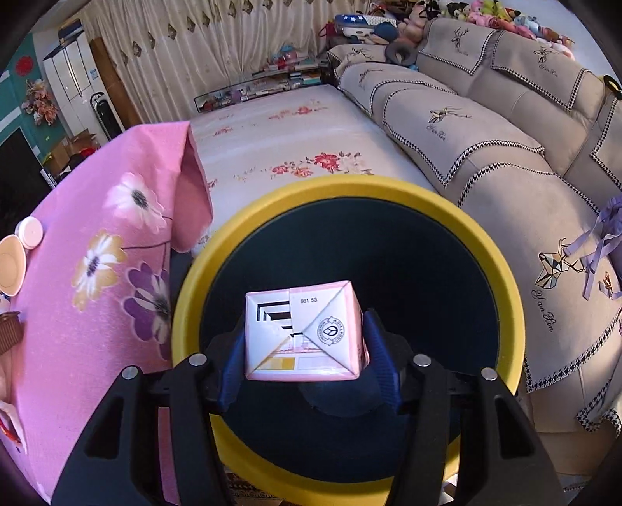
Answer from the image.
Along the viewing axis, the flowered rug at (292, 129) lies beyond the yellow-rimmed bin at (389, 191) by 1093 millimeters.
From the look of it, pixel (183, 117) is 2063 millimeters from the camera.
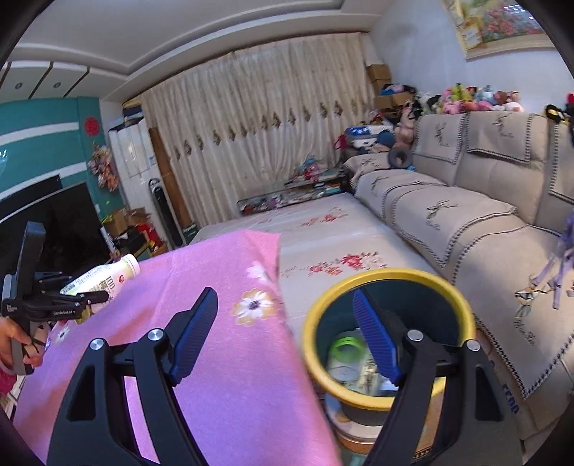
Along the viewing axis, pixel (269, 230) lies beyond the bottle at (103, 279) by 1738 millimeters.
From the look of it, the bin at (387, 276) is 335 millimeters from the camera.
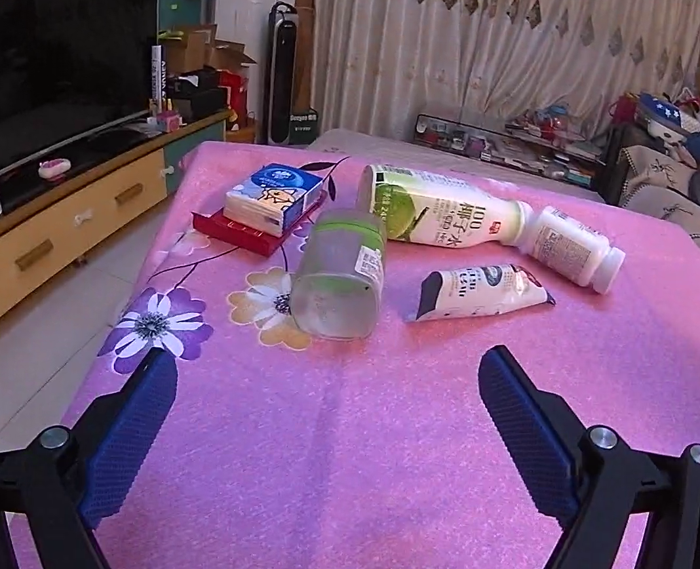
Along the viewing axis, pixel (379, 86) lies beyond pixel (420, 275) by 2277 millimeters.
From the look of it, pixel (609, 294) is 300 millimeters from the camera.
